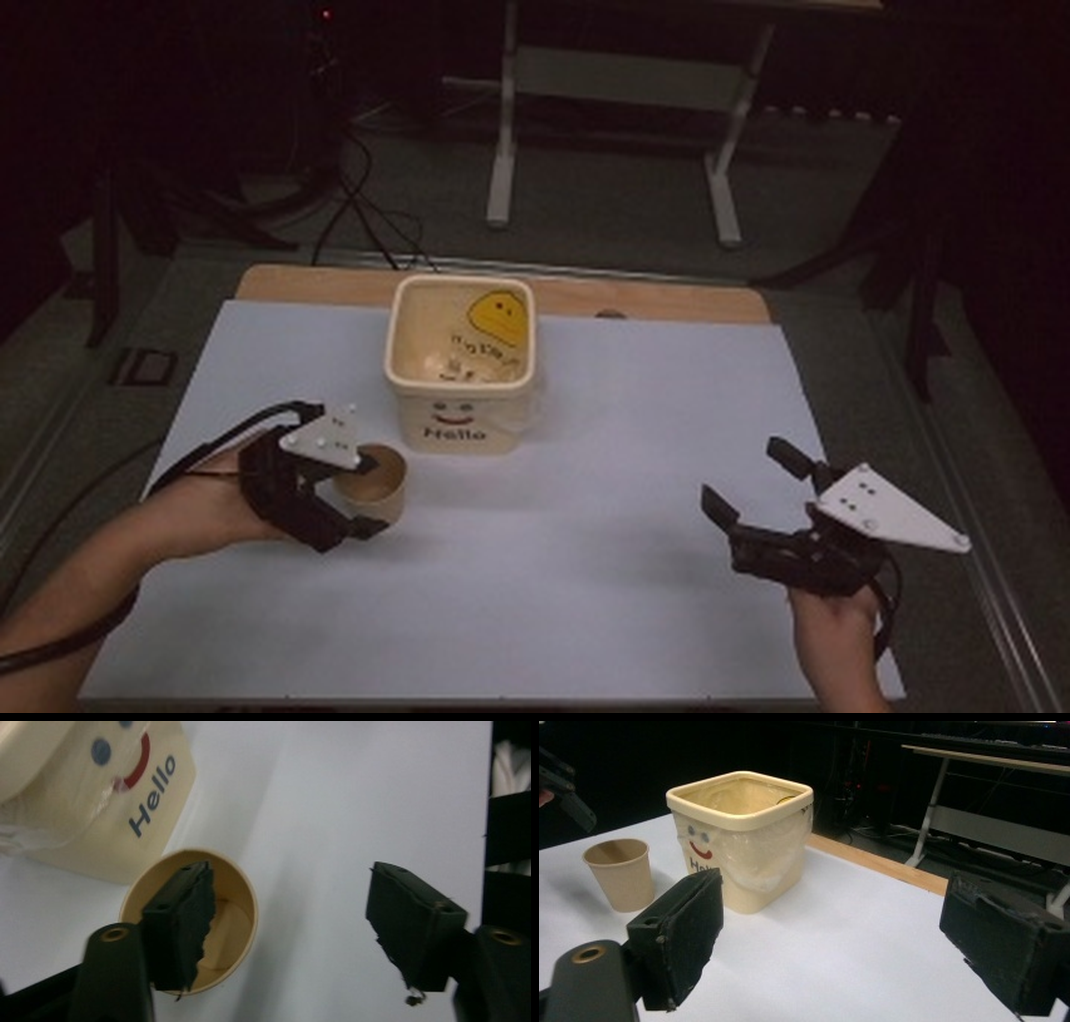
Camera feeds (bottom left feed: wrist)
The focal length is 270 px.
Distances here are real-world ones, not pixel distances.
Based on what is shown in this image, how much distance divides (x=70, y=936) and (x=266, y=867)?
17.2cm

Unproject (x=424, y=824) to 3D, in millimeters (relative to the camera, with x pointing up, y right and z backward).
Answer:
(42, 140, -239)

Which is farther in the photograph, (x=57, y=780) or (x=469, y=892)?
(x=469, y=892)

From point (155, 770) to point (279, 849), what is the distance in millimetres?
114

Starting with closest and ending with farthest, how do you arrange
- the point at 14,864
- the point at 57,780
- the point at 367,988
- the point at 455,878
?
the point at 57,780 → the point at 367,988 → the point at 455,878 → the point at 14,864

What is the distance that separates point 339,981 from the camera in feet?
0.659

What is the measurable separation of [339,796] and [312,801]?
0.98 inches

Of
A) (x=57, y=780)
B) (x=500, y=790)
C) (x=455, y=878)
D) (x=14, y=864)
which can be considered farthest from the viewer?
(x=500, y=790)

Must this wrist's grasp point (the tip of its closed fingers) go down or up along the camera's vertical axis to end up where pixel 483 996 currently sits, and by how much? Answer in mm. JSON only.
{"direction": "down", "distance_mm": 18}

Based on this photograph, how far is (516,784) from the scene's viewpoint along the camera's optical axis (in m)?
0.280

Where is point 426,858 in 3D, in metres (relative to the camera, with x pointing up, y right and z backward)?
(0.011, 0.136, -0.229)

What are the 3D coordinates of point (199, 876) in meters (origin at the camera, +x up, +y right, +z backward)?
(-0.002, -0.022, -0.092)

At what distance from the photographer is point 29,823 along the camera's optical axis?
125 mm

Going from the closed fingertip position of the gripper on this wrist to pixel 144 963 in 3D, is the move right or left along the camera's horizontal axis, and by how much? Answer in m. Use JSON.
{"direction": "left", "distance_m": 0.037}

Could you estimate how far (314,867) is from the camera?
23.1cm

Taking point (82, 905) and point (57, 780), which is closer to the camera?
point (57, 780)

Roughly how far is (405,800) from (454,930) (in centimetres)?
21.2

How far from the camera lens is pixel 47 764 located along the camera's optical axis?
4.64 inches

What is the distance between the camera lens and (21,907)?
23.3cm

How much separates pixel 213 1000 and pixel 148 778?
0.167 meters

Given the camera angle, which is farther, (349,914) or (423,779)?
(423,779)

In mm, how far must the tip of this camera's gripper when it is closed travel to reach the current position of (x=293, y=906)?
110

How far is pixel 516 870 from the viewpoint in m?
0.238

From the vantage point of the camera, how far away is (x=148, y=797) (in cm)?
19.5

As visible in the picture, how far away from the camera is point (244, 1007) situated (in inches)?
7.81

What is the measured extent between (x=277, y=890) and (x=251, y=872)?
27mm

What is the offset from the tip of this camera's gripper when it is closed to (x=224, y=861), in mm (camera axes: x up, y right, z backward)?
(13, -32, -35)
